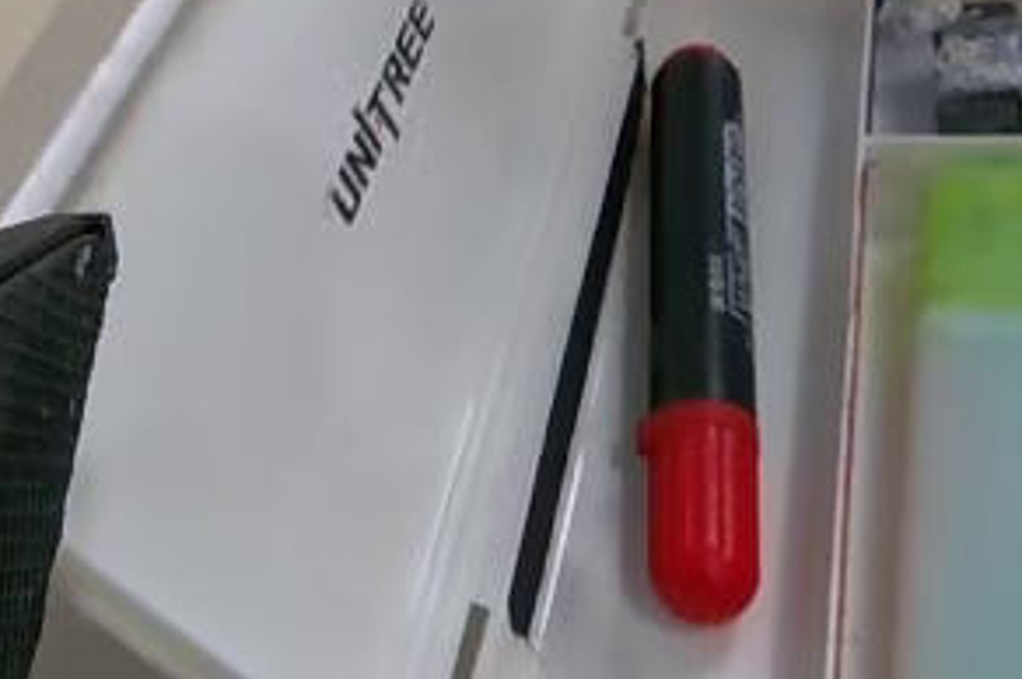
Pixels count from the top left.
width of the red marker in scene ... 17 millimeters
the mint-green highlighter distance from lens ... 193 millimeters
